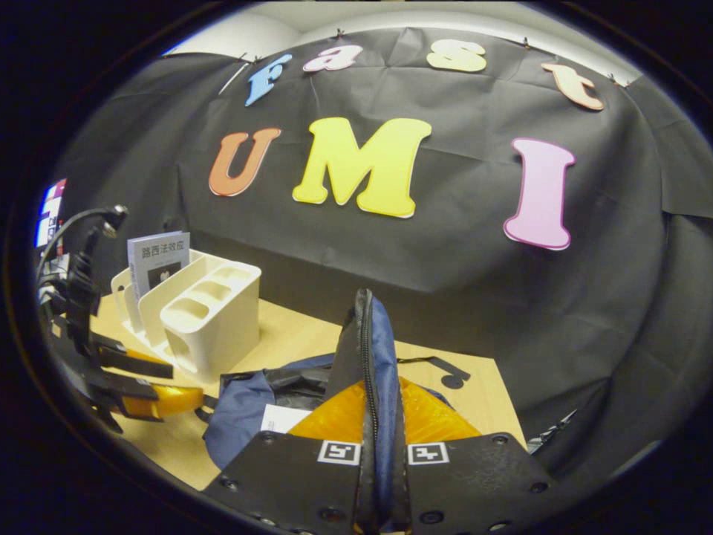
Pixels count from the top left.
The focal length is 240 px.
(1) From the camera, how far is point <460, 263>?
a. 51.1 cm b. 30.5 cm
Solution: a. 51.1 cm
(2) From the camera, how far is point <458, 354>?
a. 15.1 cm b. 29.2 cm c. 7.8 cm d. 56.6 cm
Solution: d. 56.6 cm
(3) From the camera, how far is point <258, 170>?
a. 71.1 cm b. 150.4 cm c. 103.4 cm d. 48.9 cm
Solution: a. 71.1 cm
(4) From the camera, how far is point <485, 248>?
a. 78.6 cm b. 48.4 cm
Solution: b. 48.4 cm
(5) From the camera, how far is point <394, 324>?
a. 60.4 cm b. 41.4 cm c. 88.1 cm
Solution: a. 60.4 cm
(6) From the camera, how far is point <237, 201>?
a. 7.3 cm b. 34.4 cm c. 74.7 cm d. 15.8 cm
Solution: c. 74.7 cm
